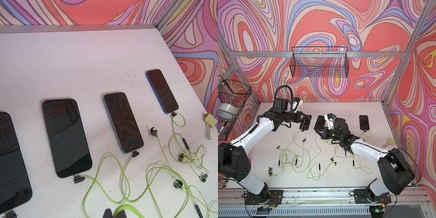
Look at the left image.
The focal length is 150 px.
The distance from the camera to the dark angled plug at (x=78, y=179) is 29.1 centimeters.
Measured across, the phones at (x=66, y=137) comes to 7.1 centimeters.
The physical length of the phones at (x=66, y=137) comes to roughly 14.8 centimeters.
